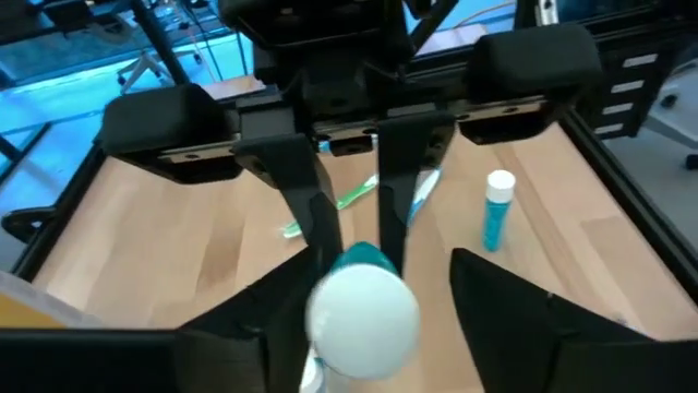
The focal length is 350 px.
> For alignment with the small blue bottle at [500, 179], would you move the gripper left or right?
Right
> How far is the small blue bottle at [500, 179] in front of your fingers, counting only the direction they point?
7.8 in
> How much space is there between your fingertips and the white cap at [362, 312]?
1.5 in
